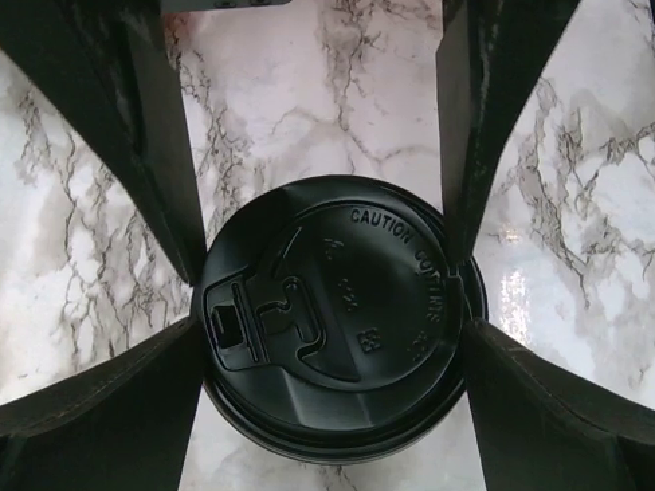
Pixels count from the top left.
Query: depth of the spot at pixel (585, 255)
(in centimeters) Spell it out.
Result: twenty-eight centimetres
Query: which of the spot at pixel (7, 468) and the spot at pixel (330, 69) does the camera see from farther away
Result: the spot at pixel (330, 69)
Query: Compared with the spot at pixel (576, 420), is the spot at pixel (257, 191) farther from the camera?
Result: yes
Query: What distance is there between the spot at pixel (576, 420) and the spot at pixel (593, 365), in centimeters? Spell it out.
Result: twenty centimetres
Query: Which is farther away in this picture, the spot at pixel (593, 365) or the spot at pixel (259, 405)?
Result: the spot at pixel (593, 365)
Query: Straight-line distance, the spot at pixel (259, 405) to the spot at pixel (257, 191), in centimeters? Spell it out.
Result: eighteen centimetres
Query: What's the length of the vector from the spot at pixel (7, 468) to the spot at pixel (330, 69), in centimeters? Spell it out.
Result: thirty-one centimetres
